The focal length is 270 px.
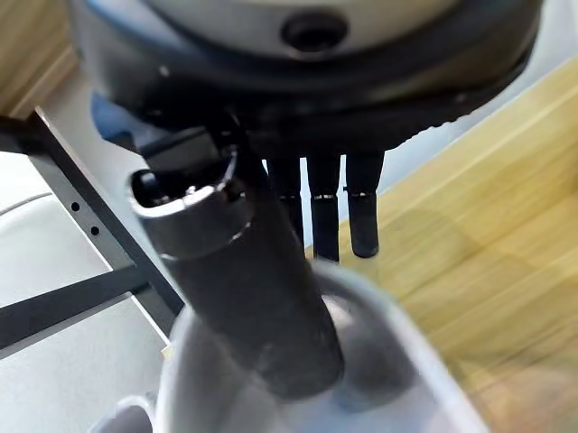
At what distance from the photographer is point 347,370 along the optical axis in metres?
0.12

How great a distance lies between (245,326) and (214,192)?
0.04 meters

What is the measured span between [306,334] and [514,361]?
11.1cm

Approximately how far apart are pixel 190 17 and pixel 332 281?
0.279ft

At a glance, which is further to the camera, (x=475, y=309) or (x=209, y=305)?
(x=475, y=309)

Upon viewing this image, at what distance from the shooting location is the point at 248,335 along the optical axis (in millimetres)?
77

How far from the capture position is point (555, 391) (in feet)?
0.35

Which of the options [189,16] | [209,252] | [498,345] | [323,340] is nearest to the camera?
[189,16]

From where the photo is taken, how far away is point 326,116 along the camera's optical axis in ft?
0.18

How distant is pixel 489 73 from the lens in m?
0.05

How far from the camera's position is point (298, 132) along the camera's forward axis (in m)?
0.06

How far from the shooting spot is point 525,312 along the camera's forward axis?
134mm

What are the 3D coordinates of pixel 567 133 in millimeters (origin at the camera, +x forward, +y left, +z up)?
(160, -168, 54)

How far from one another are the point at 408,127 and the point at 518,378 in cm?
13.1

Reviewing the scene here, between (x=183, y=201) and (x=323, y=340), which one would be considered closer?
(x=183, y=201)

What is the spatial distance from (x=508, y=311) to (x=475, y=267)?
0.03 meters

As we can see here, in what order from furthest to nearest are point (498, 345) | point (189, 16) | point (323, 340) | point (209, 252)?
point (498, 345) → point (323, 340) → point (209, 252) → point (189, 16)

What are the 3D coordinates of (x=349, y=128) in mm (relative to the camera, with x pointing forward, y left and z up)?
(60, -14, 21)

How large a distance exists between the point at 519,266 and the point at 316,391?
0.438ft

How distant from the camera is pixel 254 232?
6.2 cm

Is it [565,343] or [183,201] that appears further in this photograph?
[565,343]

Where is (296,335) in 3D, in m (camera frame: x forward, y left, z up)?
(0.082, -0.003, -0.033)

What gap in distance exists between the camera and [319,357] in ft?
0.30
